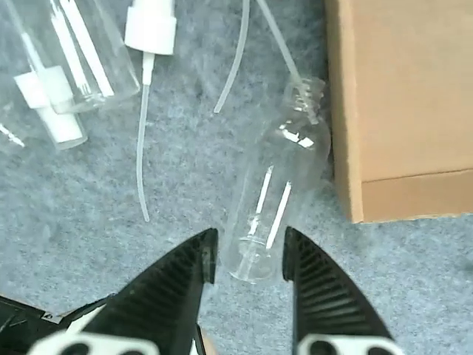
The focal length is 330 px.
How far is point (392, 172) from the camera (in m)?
0.197
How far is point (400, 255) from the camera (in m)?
0.224
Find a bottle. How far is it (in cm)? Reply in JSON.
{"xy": [286, 159], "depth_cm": 20.0}
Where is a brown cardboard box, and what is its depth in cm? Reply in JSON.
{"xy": [401, 53], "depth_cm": 17.2}
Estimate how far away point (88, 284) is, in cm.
24.7
